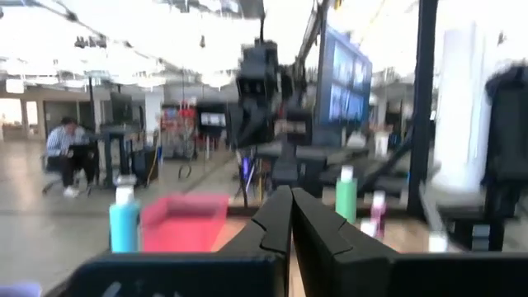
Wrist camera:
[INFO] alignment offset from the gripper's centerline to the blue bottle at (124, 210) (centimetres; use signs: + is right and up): -24.9, -19.0
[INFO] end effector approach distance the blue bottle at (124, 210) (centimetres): 28.5
